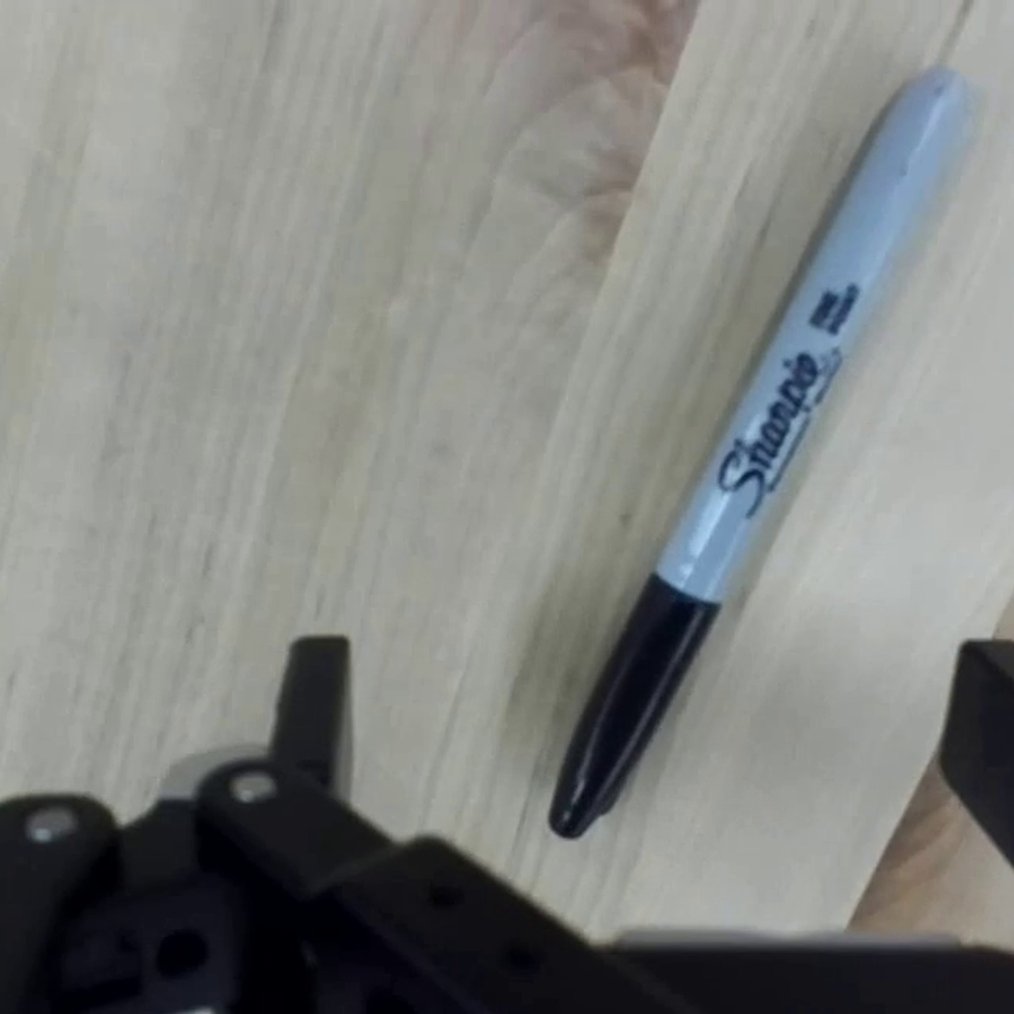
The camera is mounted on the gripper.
estimated width of the marker ... 1.2 centimeters
depth of the marker ... 18.2 centimeters
the marker major axis length ... 13.7 centimeters
